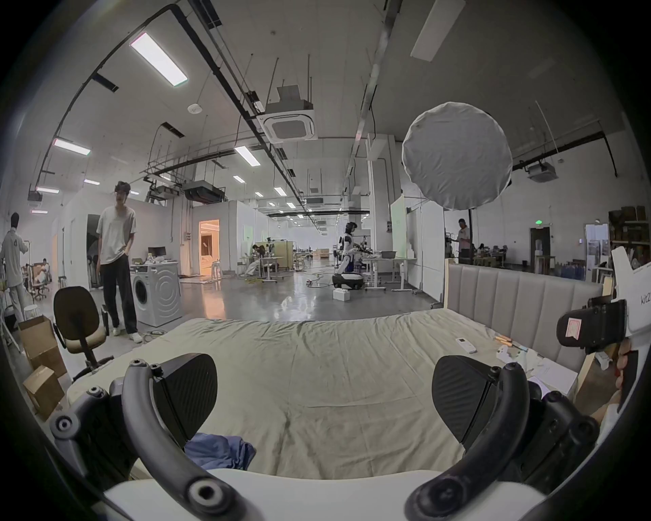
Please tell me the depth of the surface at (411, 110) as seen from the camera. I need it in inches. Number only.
168.1
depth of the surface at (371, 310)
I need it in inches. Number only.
112.7
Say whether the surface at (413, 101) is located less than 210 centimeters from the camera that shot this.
no
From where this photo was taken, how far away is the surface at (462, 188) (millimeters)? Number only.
1134
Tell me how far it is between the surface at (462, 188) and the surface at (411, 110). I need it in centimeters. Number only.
530.9
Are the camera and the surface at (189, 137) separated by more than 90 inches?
yes
